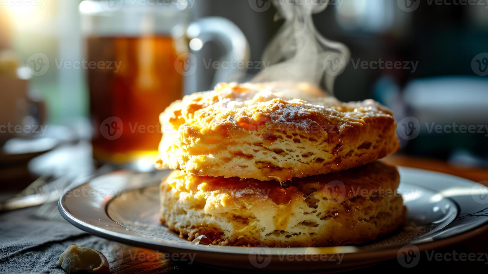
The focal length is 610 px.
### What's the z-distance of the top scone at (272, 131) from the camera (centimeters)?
18.5cm

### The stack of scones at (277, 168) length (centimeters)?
7.6cm

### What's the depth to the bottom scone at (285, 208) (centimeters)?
18.8cm

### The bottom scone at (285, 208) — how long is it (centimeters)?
7.6cm

